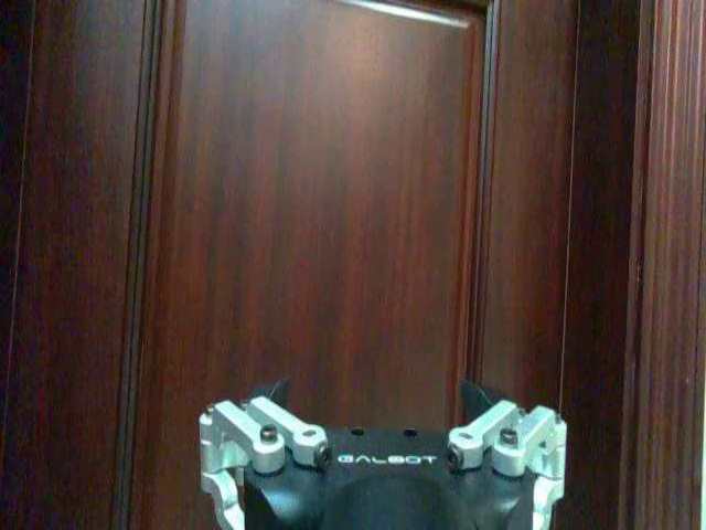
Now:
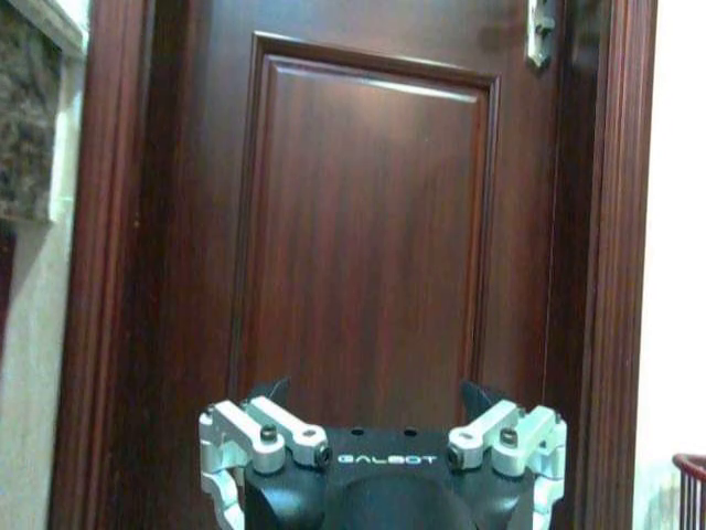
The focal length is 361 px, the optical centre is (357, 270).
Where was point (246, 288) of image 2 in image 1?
[145, 287]
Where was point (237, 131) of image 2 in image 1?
[129, 60]
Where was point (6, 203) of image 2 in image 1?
out of view
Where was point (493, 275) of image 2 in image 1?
[493, 261]
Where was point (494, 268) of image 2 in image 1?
[494, 252]
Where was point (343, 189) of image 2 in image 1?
[286, 144]
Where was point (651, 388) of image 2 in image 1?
out of view
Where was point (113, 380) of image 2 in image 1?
out of view
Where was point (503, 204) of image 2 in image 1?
[505, 166]
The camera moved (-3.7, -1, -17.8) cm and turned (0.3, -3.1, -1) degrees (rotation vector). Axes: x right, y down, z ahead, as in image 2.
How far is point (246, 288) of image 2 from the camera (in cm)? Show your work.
Match in image 1: (145, 287)
Lens distortion: small
Corrected for the turn = (145, 287) rotated by (-0.3, 3.1, 1) degrees = (170, 285)
Shift in x = 170 - 246 = -76 px
Pixels from centre = 170 - 357 = -187 px
Depth = (focal length × move right - pixels from centre × move ahead) / shift = (361 × (-3.7) - (-187) × (-17.8)) / (-76) = (-1335.7 - 3328.6) / (-76) = -4664.3 / (-76) = 61.4 cm
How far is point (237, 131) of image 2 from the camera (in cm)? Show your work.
Match in image 1: (129, 60)
Lens distortion: small, but non-square pixels can throw off triangulation
Depth by eye ≈ 61.5 cm
